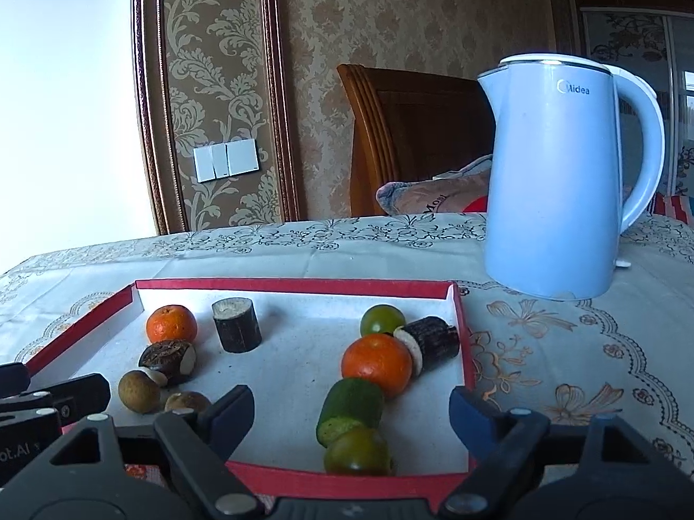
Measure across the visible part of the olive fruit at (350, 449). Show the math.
Actual size ≈ 2.8 cm
Opposite edges: (325, 449), (388, 449)
Size in pixels = 388 - 325 = 63 px
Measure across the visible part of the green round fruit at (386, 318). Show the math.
Actual size ≈ 3.1 cm
Opposite edges: (360, 321), (404, 317)
Size in pixels = sqrt((404 - 360)^2 + (321 - 317)^2) = 44 px
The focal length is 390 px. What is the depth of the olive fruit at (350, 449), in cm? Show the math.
Distance = focal length * actual size / size in pixels = 390 * 2.8 / 63 = 17.3 cm
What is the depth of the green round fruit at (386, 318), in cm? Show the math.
Distance = focal length * actual size / size in pixels = 390 * 3.1 / 44 = 27.5 cm
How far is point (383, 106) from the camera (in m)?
1.16
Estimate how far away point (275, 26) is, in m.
0.89
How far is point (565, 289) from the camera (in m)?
0.34
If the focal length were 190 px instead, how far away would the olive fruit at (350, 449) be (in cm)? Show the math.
Distance = focal length * actual size / size in pixels = 190 * 2.8 / 63 = 8.4 cm
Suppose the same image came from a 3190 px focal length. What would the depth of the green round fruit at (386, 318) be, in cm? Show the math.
Distance = focal length * actual size / size in pixels = 3190 * 3.1 / 44 = 224.8 cm
